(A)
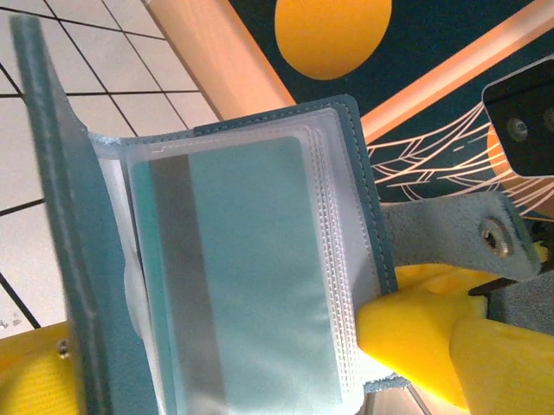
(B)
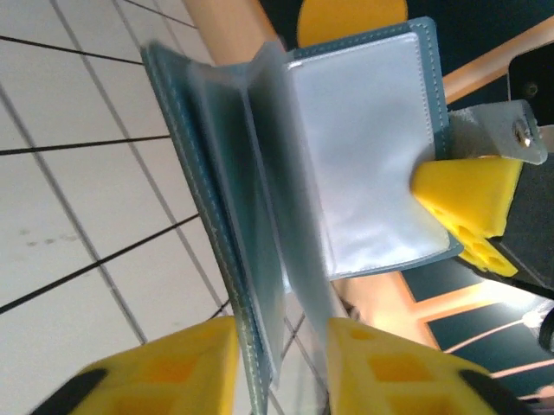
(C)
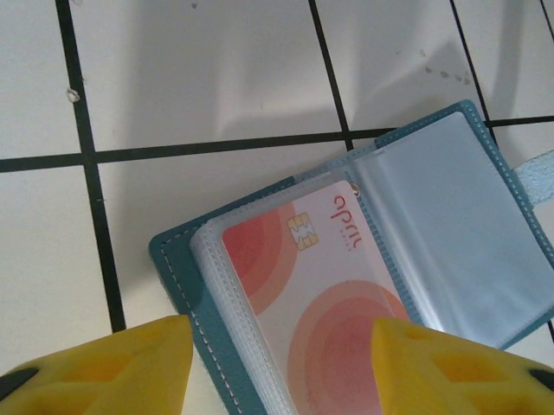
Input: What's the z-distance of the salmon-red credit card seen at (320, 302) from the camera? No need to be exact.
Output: ~11 cm
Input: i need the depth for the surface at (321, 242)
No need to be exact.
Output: ~12 cm
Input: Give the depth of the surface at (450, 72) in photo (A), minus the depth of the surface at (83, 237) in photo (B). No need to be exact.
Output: 22 cm
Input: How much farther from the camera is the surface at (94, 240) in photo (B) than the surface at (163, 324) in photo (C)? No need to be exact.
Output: 19 cm
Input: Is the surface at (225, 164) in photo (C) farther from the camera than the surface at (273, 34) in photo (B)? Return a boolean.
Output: False
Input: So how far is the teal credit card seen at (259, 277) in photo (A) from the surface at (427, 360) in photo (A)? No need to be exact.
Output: ~5 cm
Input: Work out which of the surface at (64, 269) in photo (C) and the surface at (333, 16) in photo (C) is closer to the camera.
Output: The surface at (64, 269) in photo (C)
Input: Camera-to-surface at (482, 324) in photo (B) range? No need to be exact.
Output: ~62 cm
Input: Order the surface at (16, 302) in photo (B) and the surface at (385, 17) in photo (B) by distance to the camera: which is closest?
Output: The surface at (16, 302) in photo (B)
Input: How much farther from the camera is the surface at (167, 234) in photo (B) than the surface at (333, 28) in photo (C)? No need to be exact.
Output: 19 cm
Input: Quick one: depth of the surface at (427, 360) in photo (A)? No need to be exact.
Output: ~10 cm
